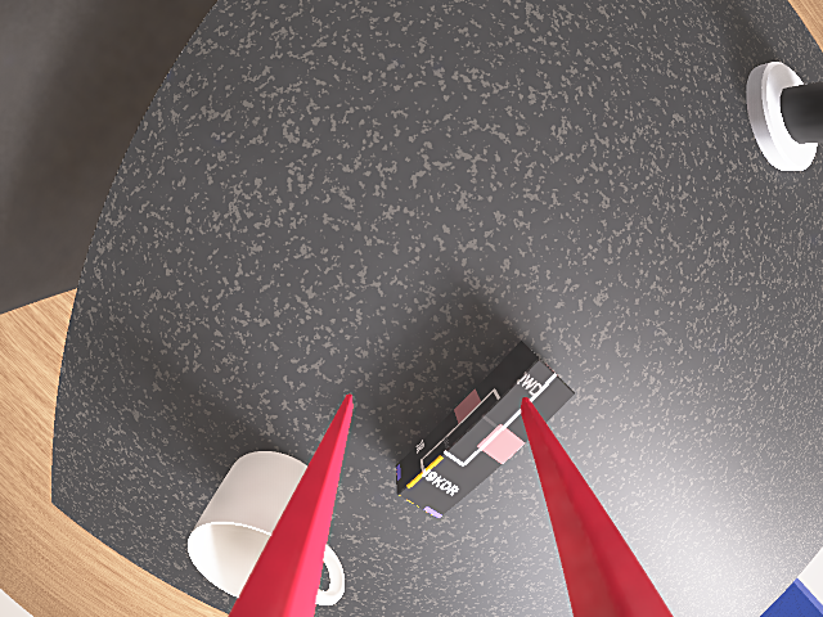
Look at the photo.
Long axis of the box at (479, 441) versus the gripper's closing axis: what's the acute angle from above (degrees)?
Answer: 50
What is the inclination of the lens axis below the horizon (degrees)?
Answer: 76
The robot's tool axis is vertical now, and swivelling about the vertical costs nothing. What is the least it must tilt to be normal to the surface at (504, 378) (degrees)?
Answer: 90
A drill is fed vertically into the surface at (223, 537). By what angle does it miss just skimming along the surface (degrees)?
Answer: 2
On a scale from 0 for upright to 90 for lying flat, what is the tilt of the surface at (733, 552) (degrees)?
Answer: 90
